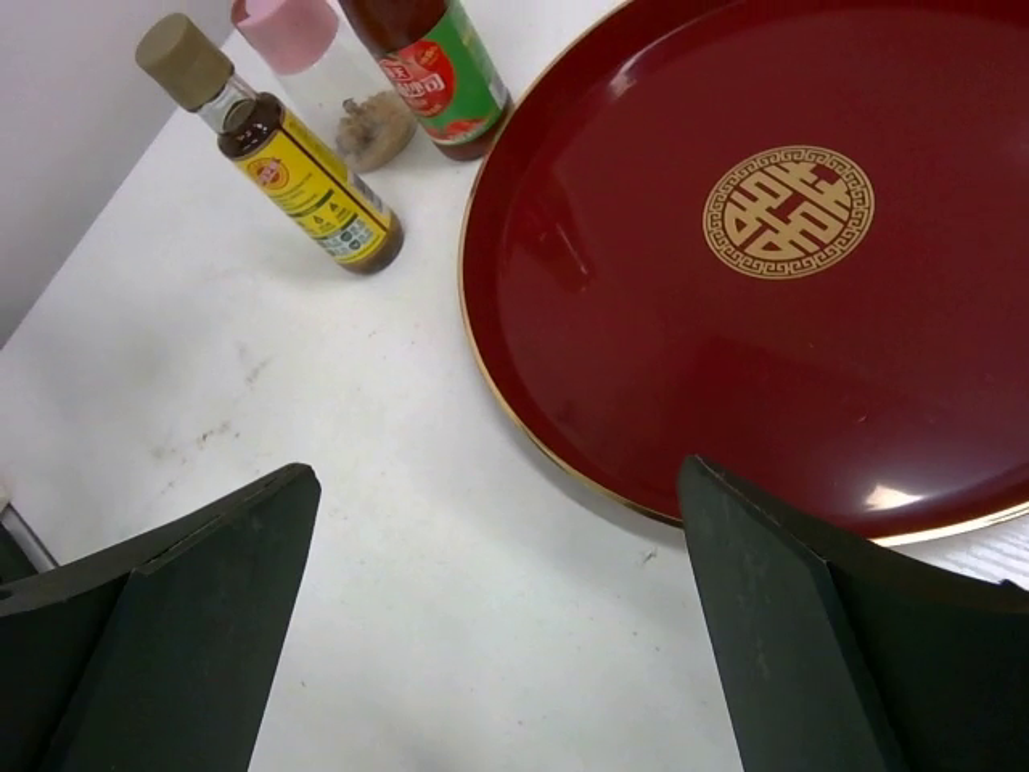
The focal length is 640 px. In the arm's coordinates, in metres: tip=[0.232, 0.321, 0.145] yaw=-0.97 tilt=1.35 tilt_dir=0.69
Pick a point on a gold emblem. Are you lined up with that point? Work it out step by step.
Gold emblem: pixel (788, 200)
Where the gripper would land, going straight down: (631, 568)
Offset right in the image ≈ 0.088 m
Offset up in the image ≈ 0.150 m
Image right, in the arm's axes = (cos(yaw), sin(yaw)) = (cos(-0.97), sin(-0.97)) = (0.565, -0.825)
Image up, in the arm's axes = (-sin(yaw), cos(yaw)) = (0.825, 0.565)
Move = offset right × image right + offset up × image up = 0.088 × (0.565, -0.825) + 0.150 × (0.825, 0.565) = (0.173, 0.012) m
New position = tip + move = (0.232, 0.321) + (0.173, 0.012) = (0.405, 0.333) m
Distance to move = √(0.173² + 0.012²) = 0.173 m
Lined up (within 0.02 m)? 0.173 ≥ 0.02, so no
